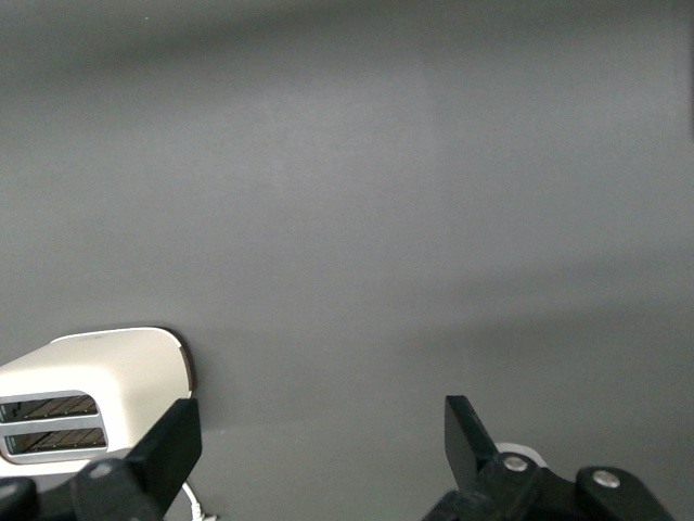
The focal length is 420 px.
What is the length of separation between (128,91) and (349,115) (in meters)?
0.307

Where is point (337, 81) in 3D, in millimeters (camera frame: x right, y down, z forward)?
(-16, -236, 540)

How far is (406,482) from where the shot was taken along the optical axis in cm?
63.1

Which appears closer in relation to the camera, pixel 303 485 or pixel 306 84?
pixel 306 84

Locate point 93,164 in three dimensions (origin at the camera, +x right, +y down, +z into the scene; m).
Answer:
(-0.366, -0.144, 0.595)

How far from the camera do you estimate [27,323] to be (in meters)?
0.653

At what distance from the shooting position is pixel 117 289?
2.053 ft

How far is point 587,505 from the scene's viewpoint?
93 mm

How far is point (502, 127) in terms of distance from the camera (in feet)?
1.735

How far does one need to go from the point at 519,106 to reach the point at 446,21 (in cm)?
14.0

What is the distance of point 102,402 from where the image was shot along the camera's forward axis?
0.474 m

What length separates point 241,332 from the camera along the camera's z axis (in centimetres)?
61.7

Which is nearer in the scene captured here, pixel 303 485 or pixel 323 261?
pixel 323 261

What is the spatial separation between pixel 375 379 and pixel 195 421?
1.572 feet

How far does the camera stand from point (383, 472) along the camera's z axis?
0.632 meters

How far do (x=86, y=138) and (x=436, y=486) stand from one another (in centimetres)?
71.8

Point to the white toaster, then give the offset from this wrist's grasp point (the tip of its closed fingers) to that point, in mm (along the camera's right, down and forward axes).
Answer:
[99,375], offset (-279, 64, 315)

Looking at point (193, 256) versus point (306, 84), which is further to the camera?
point (193, 256)
